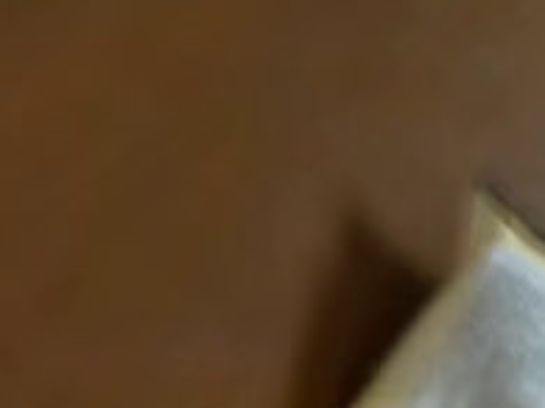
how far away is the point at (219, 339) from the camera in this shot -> Estimated at 34.7 cm.
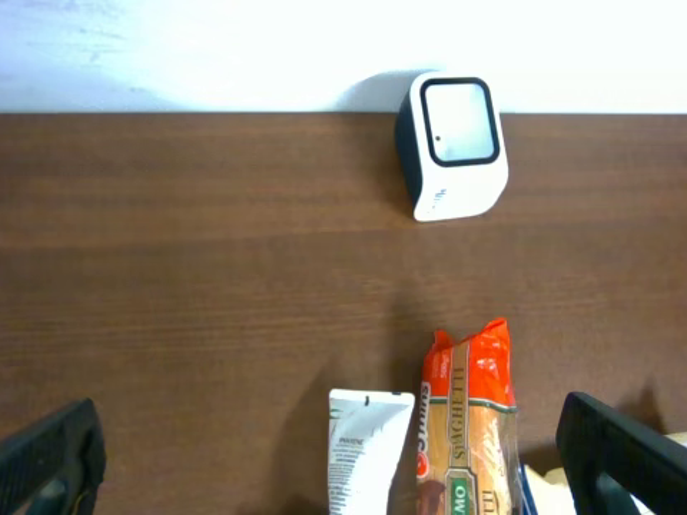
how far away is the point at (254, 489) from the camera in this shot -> Estimated at 35.7 cm.
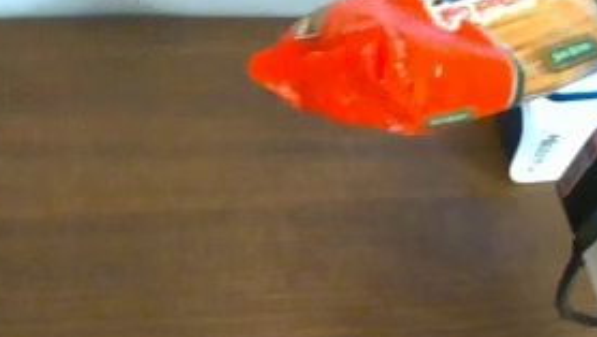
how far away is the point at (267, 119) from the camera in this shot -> Estimated at 48.5 cm.
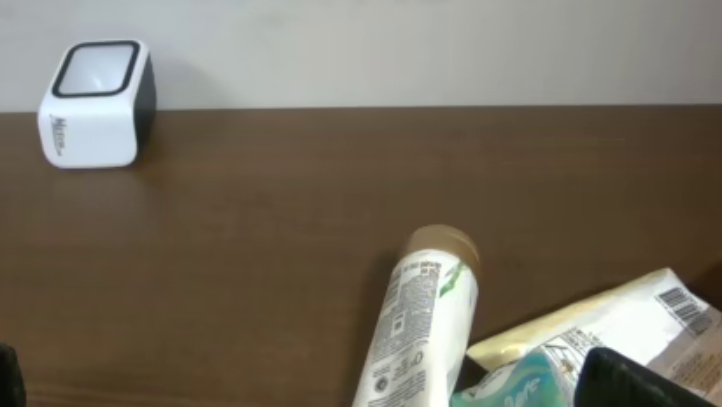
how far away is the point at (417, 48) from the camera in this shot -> Estimated at 59.8 cm.
